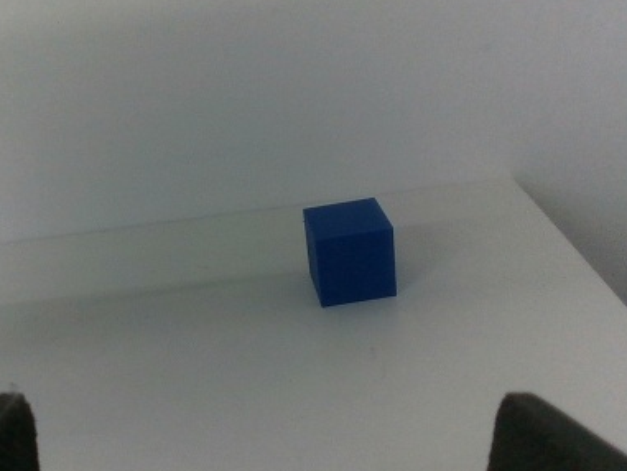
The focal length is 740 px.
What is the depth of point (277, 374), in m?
0.439
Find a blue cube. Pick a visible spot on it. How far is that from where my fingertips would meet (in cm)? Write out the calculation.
Where the fingertips would meet: pixel (265, 449), depth ≈ 11.9 cm
Blue cube: pixel (346, 226), depth ≈ 47.2 cm
Forward = object depth - fingertip depth = 47.2 - 11.9 = 35.3 cm
Right of the fingertips ≈ 7.1 cm
Down from the fingertips ≈ -4.7 cm
Straight-line distance = √(forward² + right² + down²) = √(35.3² + 7.1² + (-4.7)²) = 36.3 cm
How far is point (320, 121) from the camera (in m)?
0.622
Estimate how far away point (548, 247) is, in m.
0.534
